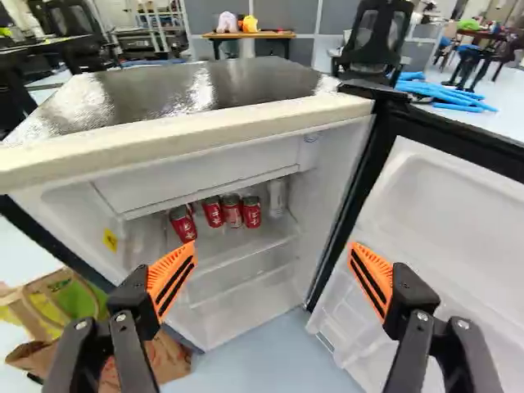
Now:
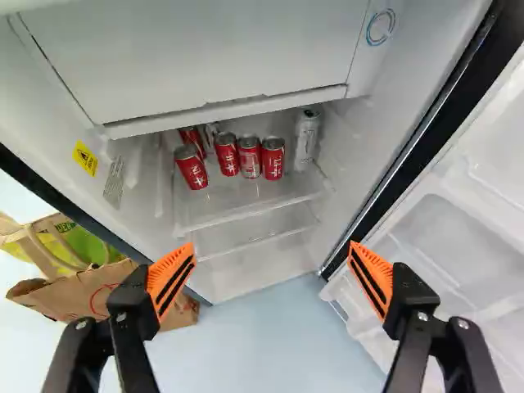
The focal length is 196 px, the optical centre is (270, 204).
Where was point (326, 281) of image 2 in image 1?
[311, 312]
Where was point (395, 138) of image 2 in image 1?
[336, 199]
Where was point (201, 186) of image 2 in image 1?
[191, 239]
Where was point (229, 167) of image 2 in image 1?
[215, 220]
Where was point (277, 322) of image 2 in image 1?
[268, 361]
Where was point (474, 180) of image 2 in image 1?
[386, 230]
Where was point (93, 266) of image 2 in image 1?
hidden
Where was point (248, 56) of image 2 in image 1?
[226, 160]
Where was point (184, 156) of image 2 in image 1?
[177, 217]
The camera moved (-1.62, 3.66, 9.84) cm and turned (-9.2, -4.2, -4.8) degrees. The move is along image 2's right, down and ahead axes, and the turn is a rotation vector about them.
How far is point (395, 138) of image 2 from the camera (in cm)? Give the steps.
Same point in image 1: (336, 199)
Lens distortion: small
Corrected for the turn = (336, 199) rotated by (9.2, 4.2, 4.8) degrees = (355, 173)
Disparity in x = 355 - 395 = -40 px
Pixels from centre = 355 - 270 = 85 px
Depth = (focal length · move right - pixels from centre · move ahead) / disparity = (196 · (-1.62) - 85 · 9.84) / (-40) = (-317.52 - 836.4) / (-40) = -1153.92 / (-40) = 28.8 cm
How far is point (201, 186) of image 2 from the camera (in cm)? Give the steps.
Same point in image 1: (191, 239)
Lens distortion: small
Corrected for the turn = (191, 239) rotated by (9.2, 4.2, 4.8) degrees = (207, 201)
Disparity in y = 201 - 186 = 15 px
Pixels from centre = 201 - 204 = -3 px
Depth = (focal length · move down - pixels from centre · move ahead) / disparity = (196 · 3.66 - (-3) · 9.84) / 15 = (717.36 - (-29.52)) / 15 = 746.88 / 15 = 49.8 cm
